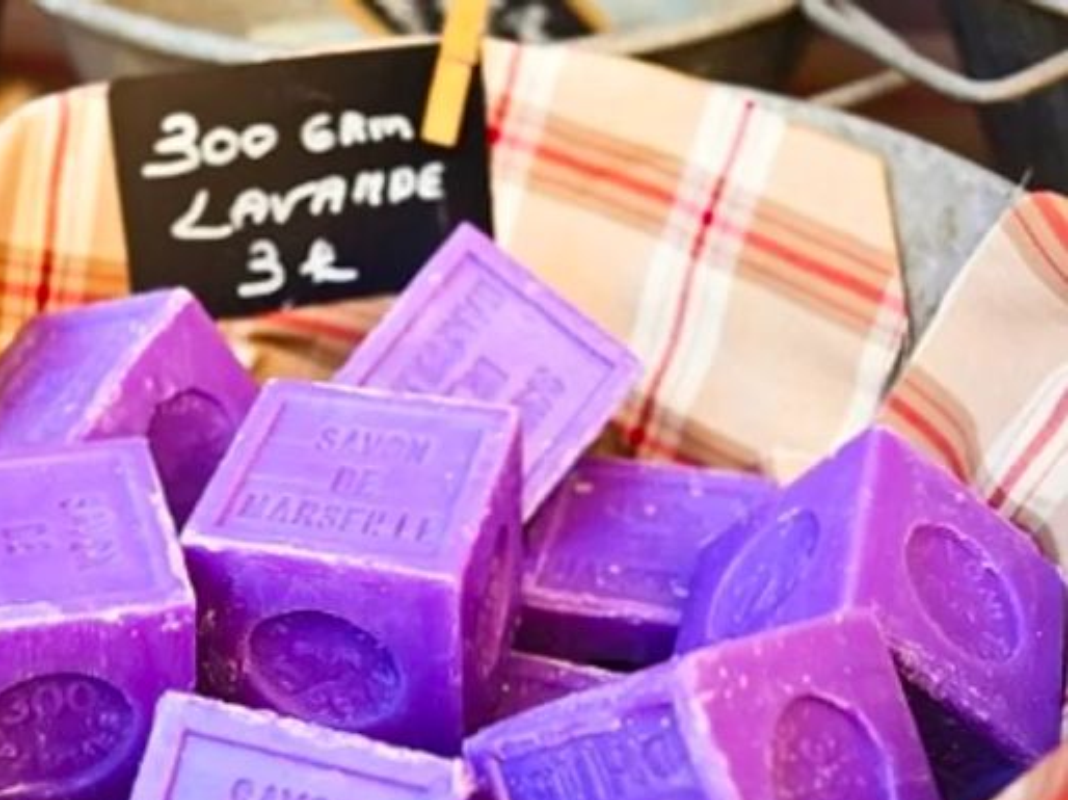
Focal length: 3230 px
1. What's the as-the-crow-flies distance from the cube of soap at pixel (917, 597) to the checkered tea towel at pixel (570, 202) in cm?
The distance is about 17.5 centimetres.
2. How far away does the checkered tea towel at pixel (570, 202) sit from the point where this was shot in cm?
It's 84.6 centimetres away.
